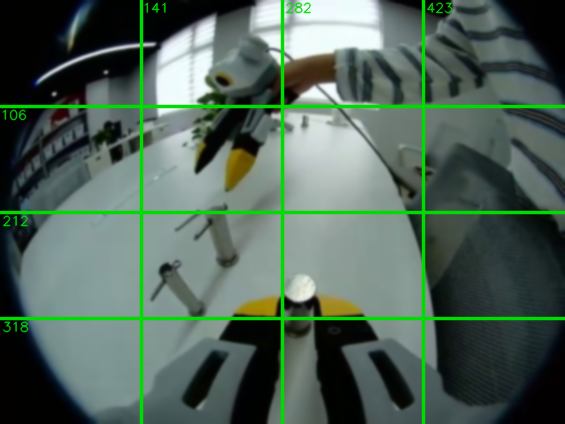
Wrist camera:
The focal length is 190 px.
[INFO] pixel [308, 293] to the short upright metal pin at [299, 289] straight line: 6 mm
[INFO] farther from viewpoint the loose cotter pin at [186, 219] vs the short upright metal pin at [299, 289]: the loose cotter pin
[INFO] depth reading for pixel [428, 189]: 252 mm
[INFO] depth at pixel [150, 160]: 523 mm
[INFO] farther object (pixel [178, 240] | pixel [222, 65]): pixel [178, 240]
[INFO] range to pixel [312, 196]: 312 mm
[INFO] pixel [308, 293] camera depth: 105 mm
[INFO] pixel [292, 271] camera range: 188 mm
